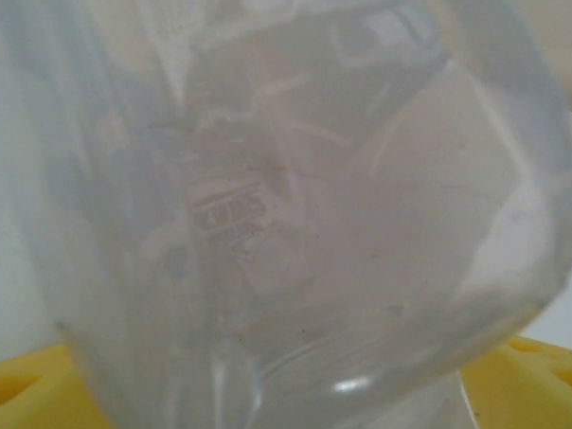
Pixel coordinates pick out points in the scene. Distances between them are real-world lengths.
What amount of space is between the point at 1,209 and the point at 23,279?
0.02 meters

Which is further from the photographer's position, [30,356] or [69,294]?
[69,294]

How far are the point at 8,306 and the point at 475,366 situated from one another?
114 mm

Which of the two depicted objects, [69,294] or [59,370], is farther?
[69,294]

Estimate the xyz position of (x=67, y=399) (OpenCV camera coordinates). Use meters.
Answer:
(-0.040, 0.034, 0.069)

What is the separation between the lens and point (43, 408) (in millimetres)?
62

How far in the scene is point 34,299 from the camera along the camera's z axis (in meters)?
0.10

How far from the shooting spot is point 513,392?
7.2cm

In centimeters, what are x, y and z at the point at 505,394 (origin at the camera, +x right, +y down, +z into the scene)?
(4.4, 3.6, 7.4)

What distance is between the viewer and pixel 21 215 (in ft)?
0.32

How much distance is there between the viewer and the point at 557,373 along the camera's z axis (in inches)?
2.65

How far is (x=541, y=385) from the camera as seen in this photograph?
0.06 metres

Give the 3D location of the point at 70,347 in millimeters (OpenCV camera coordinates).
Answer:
(-47, 29, 82)

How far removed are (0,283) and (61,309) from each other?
0.61 inches

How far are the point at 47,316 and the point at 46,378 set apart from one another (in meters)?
0.03

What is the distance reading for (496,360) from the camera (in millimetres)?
77

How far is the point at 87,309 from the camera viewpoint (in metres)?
0.10

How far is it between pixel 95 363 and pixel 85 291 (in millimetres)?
26

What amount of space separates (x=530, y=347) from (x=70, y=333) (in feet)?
0.35

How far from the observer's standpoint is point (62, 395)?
67mm
